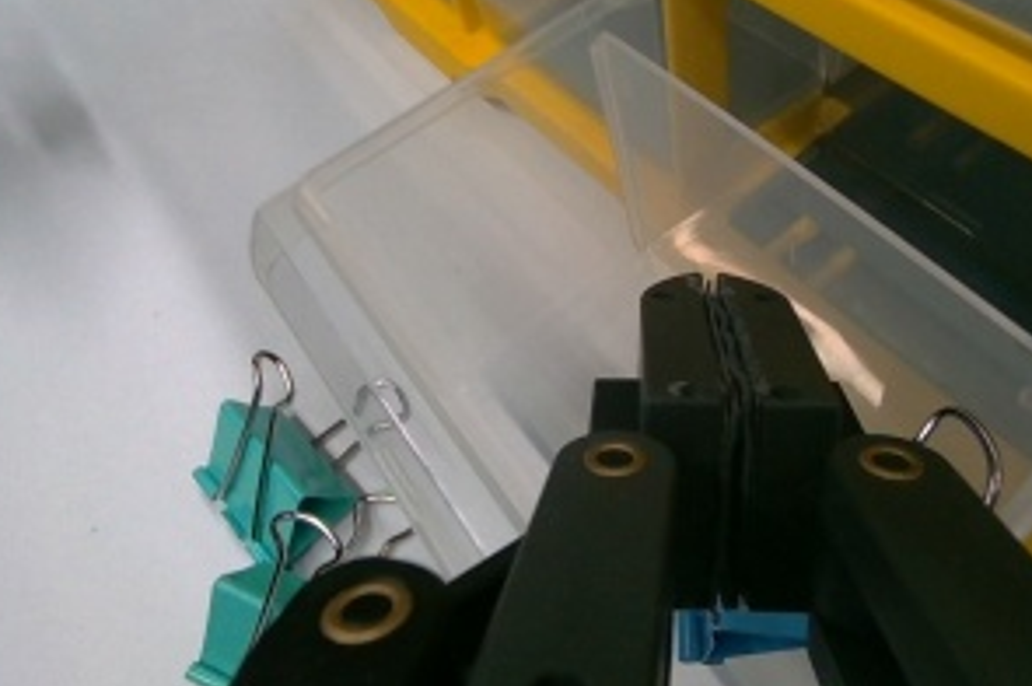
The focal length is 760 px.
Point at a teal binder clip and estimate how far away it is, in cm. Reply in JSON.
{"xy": [271, 474], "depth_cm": 19.3}
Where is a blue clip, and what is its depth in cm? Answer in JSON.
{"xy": [722, 635], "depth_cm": 8.8}
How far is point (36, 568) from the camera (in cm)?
20.9
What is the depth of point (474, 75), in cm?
14.1
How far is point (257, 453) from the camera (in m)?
0.199
